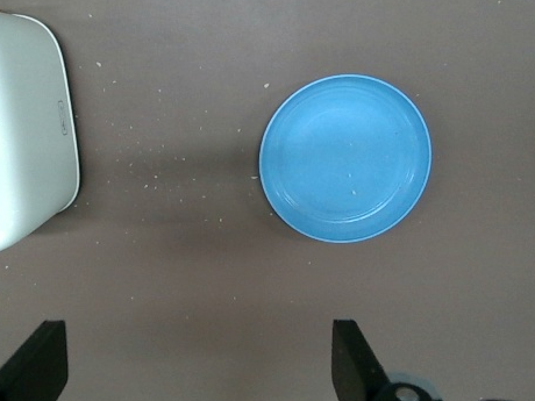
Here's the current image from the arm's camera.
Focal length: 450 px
The white toaster lands on which side, right or left, if the image is flipped side-to-side?
Answer:
right
Would the white toaster have to move leftward in the picture to reach its centre?
Answer:
no
